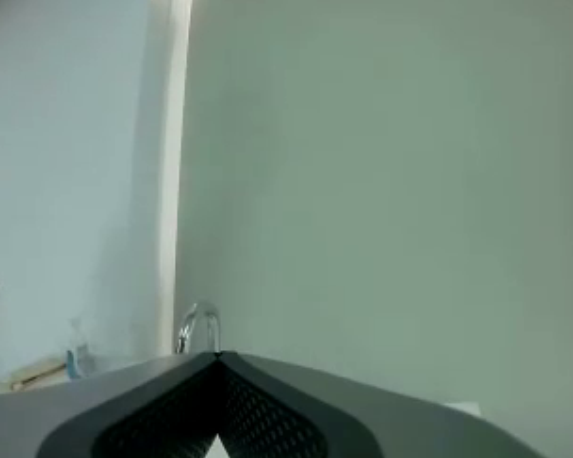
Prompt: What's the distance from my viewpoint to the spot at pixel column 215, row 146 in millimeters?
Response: 743 millimetres

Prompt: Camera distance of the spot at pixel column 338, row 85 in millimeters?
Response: 682 millimetres

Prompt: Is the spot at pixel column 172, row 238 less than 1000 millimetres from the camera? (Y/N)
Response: Y

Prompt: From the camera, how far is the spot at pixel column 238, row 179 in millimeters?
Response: 731 millimetres

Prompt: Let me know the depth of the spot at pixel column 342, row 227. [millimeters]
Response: 683 millimetres

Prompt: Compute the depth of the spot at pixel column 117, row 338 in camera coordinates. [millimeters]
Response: 602 millimetres

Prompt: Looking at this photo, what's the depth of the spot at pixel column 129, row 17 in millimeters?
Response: 621 millimetres

